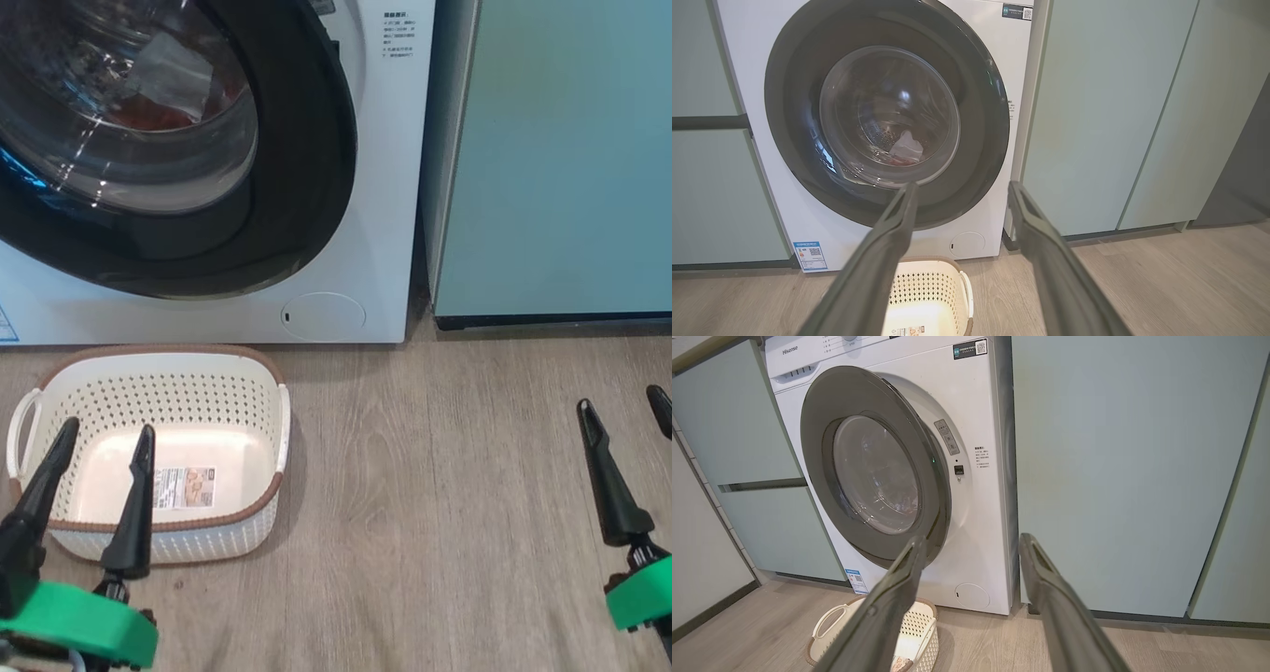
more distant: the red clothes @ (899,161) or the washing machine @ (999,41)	the red clothes
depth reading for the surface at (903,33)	17.3 in
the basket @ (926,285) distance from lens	23.7 in
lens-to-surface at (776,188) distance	21.1 in
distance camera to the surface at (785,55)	16.0 in
